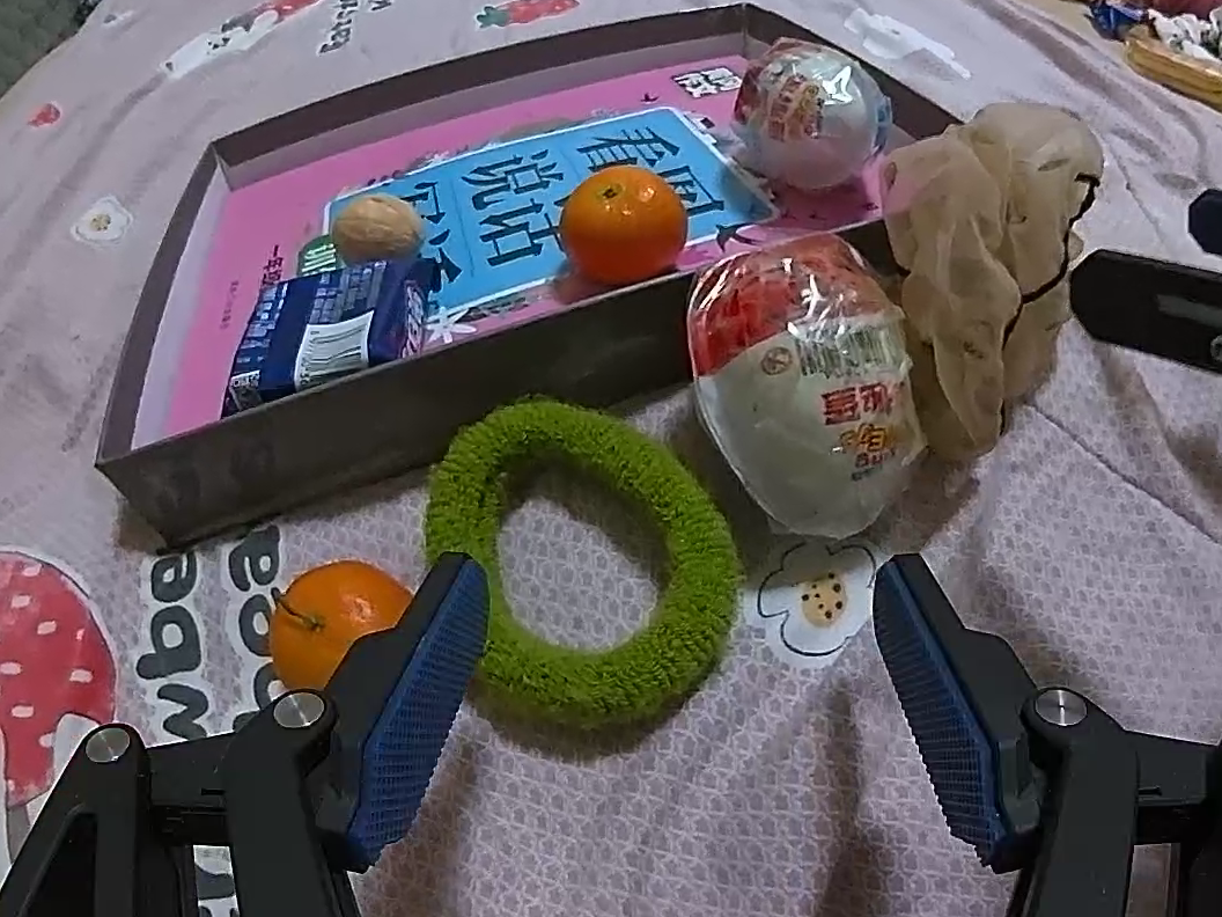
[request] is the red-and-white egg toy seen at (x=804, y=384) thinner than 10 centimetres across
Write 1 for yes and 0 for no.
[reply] 1
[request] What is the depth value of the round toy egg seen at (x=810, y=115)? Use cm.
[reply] 22.3 centimetres, roughly.
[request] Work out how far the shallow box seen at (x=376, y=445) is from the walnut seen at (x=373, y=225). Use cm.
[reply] I get 8.7 centimetres.
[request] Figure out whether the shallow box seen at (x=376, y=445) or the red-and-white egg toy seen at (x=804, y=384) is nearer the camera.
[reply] The red-and-white egg toy, by the look of it.
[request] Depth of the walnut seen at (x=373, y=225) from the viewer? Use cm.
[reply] Roughly 22.2 centimetres from the viewpoint.
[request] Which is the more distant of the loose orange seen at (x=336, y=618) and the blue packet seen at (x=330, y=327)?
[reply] The blue packet is further away.
